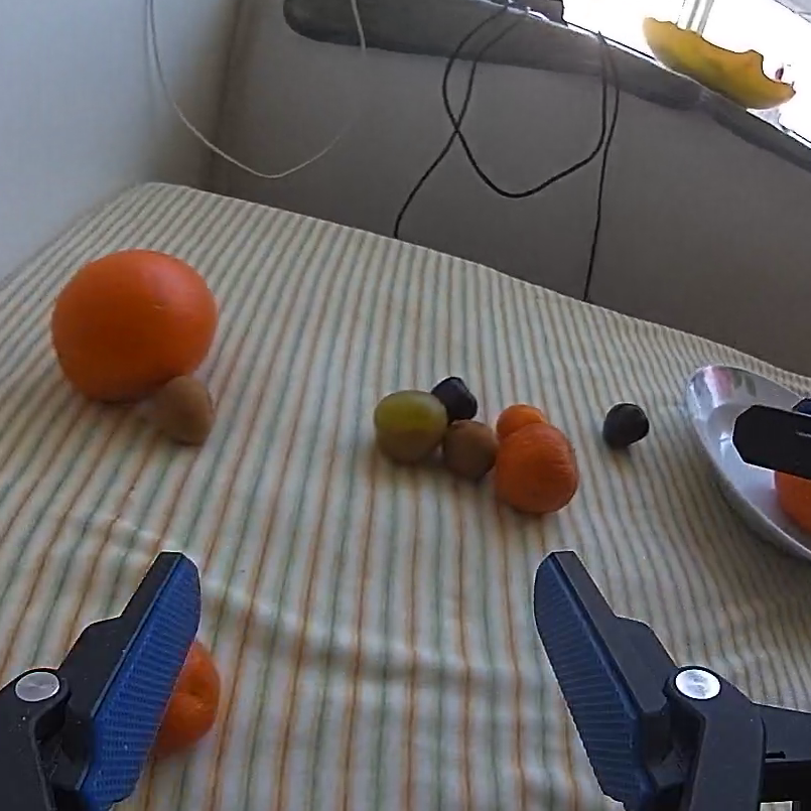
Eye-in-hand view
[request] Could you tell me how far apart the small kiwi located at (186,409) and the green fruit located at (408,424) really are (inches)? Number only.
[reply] 3.7
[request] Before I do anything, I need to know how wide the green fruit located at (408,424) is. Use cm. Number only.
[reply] 3.2
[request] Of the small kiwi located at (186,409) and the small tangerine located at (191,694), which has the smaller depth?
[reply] small tangerine
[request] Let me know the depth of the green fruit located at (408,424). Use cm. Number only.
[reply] 26.6
